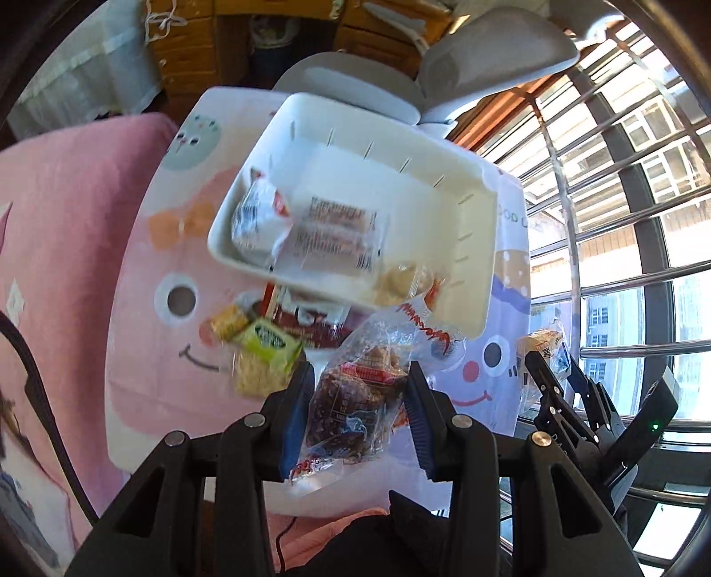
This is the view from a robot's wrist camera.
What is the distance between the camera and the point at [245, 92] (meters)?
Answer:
0.352
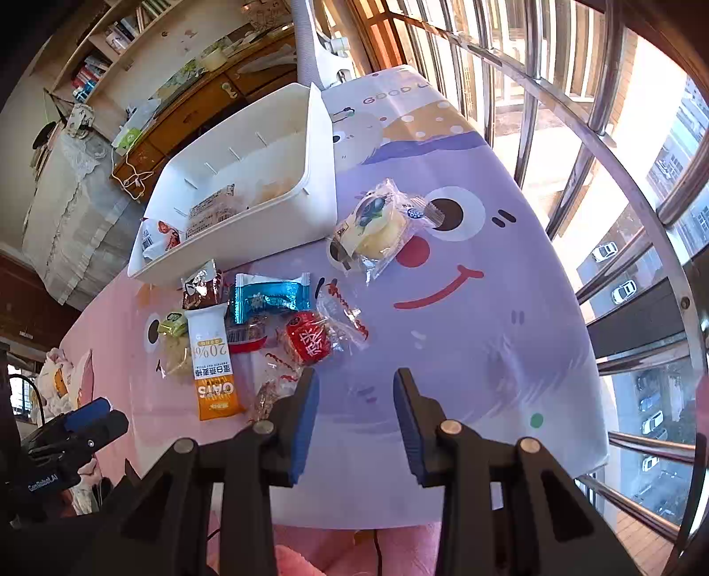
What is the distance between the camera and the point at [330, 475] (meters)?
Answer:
0.212
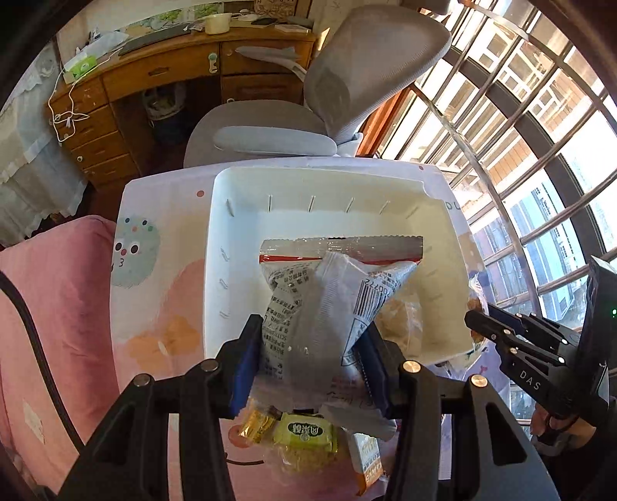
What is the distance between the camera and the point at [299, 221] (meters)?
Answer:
0.344
